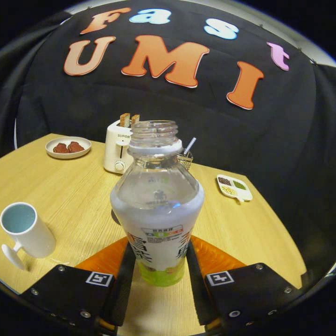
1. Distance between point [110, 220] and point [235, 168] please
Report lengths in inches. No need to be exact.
27 inches
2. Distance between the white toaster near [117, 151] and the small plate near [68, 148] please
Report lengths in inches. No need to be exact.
11 inches
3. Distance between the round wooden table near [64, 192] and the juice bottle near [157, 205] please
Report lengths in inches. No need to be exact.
14 inches
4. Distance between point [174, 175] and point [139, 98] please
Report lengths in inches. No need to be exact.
25 inches
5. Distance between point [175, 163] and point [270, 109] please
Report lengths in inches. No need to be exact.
31 inches
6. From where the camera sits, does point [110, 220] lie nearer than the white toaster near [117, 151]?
yes
